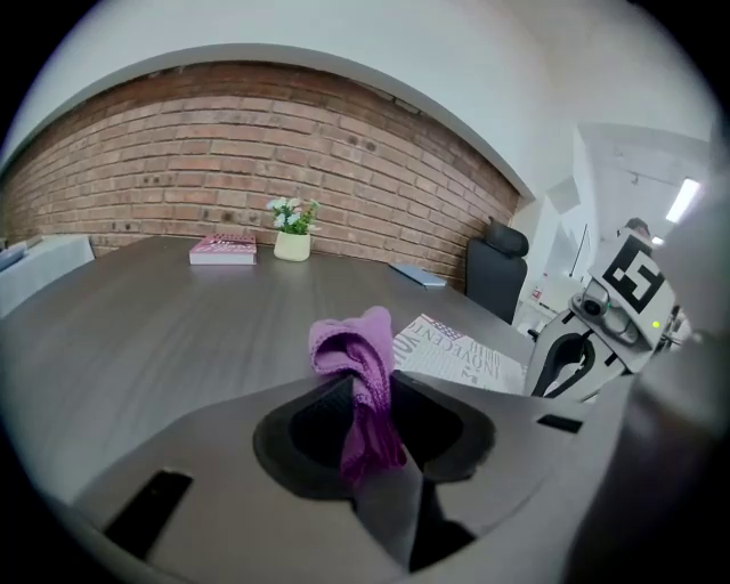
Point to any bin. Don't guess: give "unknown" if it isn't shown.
unknown
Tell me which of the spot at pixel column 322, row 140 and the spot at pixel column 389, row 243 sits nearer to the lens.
the spot at pixel column 322, row 140
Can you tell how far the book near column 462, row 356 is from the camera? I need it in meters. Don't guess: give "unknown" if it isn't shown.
0.193 m
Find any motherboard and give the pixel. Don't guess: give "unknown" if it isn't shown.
unknown
